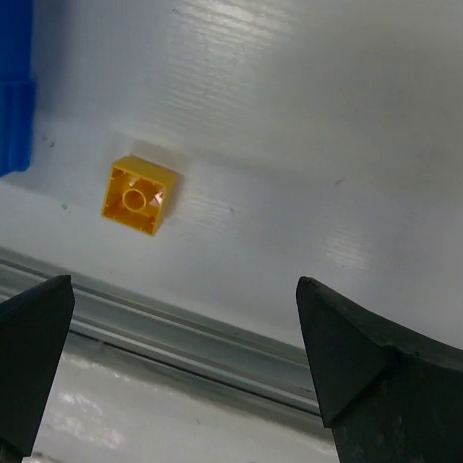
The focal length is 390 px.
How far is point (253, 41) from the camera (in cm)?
18.5
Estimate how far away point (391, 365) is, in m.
0.077
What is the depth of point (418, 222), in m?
0.203
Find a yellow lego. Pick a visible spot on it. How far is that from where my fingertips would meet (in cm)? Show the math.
Where the fingertips would meet: pixel (183, 287), depth ≈ 14.9 cm
Yellow lego: pixel (140, 189), depth ≈ 20.5 cm
Forward = object depth - fingertip depth = 20.5 - 14.9 = 5.6 cm
Right of the fingertips ≈ -2.5 cm
Down from the fingertips ≈ -4.4 cm
Straight-line distance = √(forward² + right² + down²) = √(5.6² + (-2.5)² + (-4.4)²) = 7.5 cm
